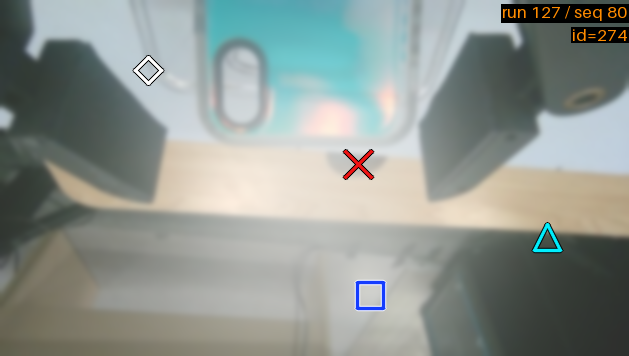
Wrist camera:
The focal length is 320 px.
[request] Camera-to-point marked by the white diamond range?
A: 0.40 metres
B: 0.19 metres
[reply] B
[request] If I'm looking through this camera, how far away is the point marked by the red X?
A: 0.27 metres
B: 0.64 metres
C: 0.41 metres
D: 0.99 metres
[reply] A
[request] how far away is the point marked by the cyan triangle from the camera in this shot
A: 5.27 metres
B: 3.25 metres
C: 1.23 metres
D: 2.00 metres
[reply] C
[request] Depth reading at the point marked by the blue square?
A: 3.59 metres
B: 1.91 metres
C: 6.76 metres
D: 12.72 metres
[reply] B
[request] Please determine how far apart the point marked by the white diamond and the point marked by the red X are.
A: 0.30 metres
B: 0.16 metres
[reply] B
